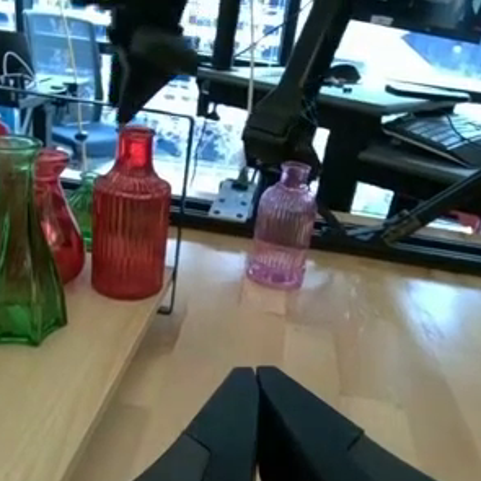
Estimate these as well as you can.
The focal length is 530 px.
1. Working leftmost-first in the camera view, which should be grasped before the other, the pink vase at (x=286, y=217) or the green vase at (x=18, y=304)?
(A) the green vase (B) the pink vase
A
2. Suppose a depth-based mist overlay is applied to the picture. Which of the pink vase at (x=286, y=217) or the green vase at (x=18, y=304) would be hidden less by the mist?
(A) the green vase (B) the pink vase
A
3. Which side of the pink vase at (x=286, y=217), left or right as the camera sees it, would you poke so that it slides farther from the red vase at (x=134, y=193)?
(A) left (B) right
A
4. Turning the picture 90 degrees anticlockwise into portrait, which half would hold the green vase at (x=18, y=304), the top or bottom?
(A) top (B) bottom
B
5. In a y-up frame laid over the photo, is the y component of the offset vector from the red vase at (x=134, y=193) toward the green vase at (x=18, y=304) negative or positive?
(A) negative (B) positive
A
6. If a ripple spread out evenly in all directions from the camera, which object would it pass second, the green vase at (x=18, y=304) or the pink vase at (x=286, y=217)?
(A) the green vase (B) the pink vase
B
